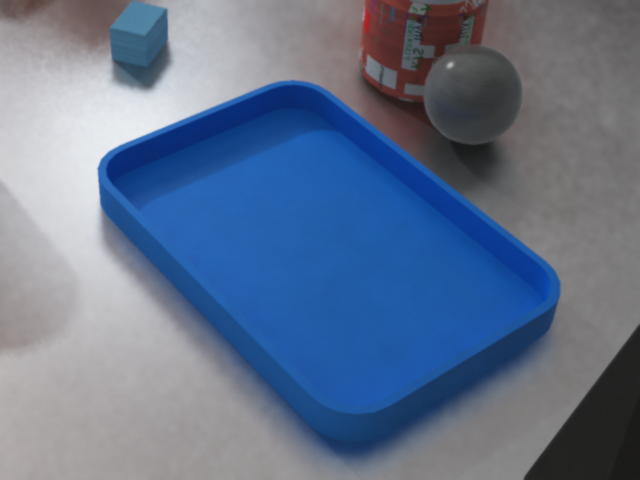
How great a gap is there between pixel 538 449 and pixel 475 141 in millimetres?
243

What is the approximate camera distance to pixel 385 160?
31.74 inches

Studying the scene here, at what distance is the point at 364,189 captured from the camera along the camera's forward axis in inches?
31.24

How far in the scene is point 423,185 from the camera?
30.84 inches

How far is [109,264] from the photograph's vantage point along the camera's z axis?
0.73 m

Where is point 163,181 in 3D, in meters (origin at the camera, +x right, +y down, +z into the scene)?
(-0.100, -0.038, 0.787)

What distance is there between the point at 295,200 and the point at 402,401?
18.6cm

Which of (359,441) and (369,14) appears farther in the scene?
(369,14)

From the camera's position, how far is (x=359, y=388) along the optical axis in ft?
2.20

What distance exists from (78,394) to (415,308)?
0.653ft

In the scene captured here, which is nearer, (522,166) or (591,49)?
(522,166)

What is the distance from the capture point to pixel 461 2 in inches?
32.35

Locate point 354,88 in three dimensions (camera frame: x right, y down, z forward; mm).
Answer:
(25, -109, 880)

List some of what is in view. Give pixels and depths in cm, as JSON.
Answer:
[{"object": "tray", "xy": [328, 255], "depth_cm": 74.6}]

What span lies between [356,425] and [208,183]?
221 millimetres

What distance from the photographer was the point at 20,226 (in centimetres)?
75.3

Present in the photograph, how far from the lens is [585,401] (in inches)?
26.11

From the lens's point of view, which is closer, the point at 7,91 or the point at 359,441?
the point at 359,441
